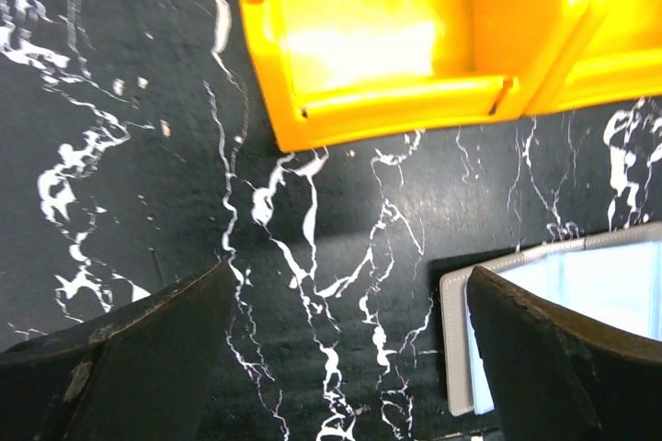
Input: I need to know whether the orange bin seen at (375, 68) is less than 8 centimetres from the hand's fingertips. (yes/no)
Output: no
